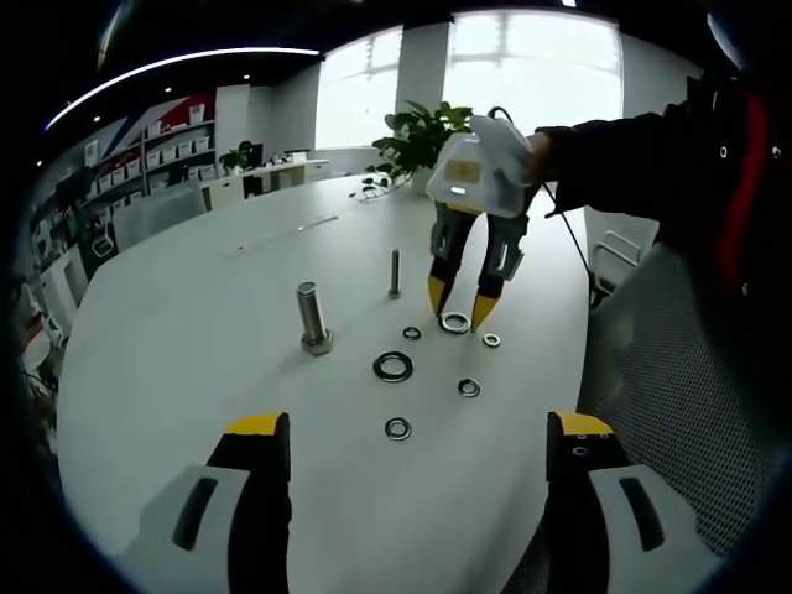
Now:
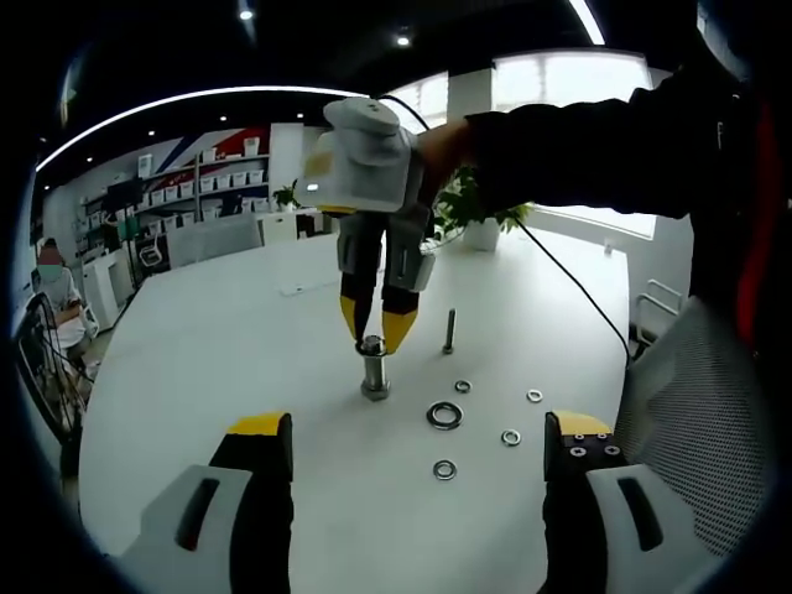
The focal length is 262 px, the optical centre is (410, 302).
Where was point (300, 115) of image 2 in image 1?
[246, 76]
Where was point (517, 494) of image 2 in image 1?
[481, 451]
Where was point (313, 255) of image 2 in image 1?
[257, 213]
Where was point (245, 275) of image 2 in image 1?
[190, 243]
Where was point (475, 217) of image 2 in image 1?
[424, 162]
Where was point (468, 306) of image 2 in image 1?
[415, 248]
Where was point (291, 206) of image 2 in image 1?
[238, 168]
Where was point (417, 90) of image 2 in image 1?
[369, 43]
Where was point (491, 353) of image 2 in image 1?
hidden
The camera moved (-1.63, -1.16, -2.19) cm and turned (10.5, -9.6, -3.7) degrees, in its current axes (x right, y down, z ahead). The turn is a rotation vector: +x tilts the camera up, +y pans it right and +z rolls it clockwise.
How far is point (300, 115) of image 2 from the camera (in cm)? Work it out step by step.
Same point in image 1: (246, 76)
Lens distortion: too large to triangulate
Estimated depth: about 395.1 cm
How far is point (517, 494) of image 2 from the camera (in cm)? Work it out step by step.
Same point in image 1: (481, 451)
Lens distortion: too large to triangulate
Estimated depth: about 15.5 cm
